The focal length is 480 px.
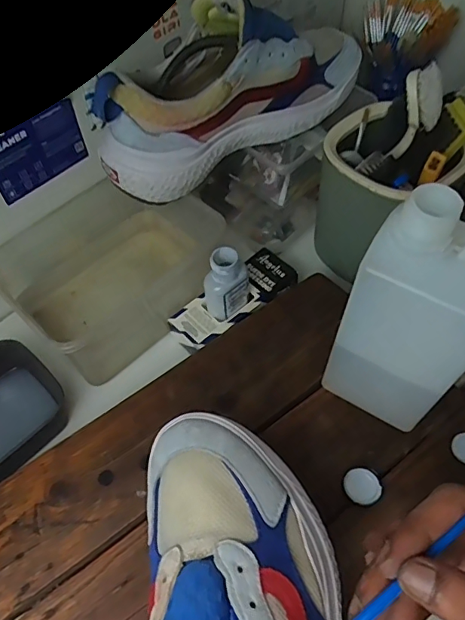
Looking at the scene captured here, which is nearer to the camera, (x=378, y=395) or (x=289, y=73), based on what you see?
(x=378, y=395)

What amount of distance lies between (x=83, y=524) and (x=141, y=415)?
0.100 m

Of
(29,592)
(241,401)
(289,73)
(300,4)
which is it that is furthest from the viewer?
(300,4)

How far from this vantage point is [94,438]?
1.358 feet

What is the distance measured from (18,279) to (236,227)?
0.253 m

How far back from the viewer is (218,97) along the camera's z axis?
0.446 m

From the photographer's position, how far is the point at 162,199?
1.574 ft

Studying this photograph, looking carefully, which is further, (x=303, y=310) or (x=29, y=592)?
(x=303, y=310)

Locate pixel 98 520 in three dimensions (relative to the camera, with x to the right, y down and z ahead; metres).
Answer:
(-0.110, 0.173, 0.382)

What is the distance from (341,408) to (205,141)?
11.08 inches

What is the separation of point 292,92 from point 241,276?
19.1cm

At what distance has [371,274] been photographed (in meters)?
0.293

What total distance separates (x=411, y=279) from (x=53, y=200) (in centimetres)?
48.9

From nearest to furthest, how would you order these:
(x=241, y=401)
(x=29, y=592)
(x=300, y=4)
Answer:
1. (x=29, y=592)
2. (x=241, y=401)
3. (x=300, y=4)

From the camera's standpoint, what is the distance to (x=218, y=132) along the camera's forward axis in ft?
1.573

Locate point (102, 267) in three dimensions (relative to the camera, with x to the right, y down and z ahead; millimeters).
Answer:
(-151, -49, 559)

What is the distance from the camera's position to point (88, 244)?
1.813ft

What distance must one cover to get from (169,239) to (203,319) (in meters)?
0.123

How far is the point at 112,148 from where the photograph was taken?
45.7 centimetres

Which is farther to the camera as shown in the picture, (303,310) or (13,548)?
(303,310)

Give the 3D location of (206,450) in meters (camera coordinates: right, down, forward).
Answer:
(-0.016, 0.087, 0.295)

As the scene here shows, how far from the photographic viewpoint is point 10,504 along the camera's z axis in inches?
15.21

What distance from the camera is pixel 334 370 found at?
40.3 cm
